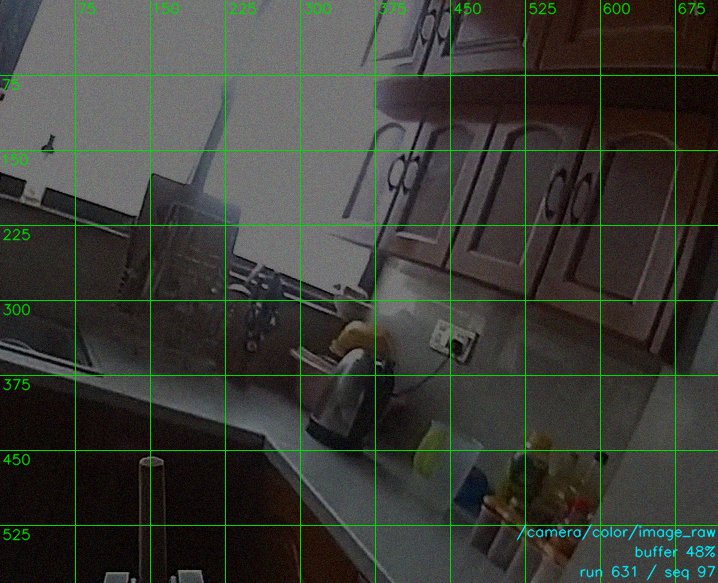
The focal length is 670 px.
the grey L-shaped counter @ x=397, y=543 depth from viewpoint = 1.05 m
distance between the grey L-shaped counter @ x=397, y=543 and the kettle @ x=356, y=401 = 0.47 m
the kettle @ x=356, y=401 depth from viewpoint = 1.49 m
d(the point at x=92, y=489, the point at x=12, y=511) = 0.17 m
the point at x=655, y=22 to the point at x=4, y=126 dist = 1.53 m
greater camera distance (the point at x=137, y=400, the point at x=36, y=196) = the point at x=36, y=196
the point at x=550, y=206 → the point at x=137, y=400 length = 0.89 m
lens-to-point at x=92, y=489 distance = 1.19 m
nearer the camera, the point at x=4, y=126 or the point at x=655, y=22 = the point at x=655, y=22
